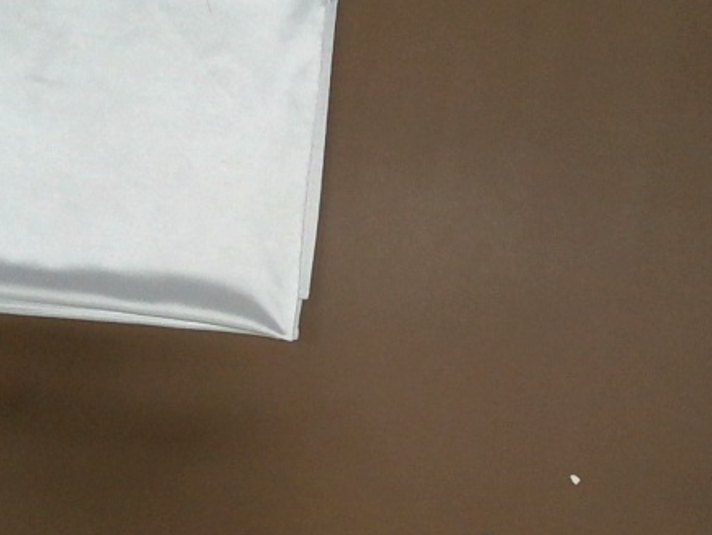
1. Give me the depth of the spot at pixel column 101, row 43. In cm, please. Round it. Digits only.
57
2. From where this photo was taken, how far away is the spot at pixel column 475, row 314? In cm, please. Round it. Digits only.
60
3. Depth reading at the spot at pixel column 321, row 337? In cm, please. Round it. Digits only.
58
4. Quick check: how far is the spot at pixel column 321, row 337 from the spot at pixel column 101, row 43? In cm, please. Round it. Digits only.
33
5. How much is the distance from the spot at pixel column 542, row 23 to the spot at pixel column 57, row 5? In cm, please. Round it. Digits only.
44
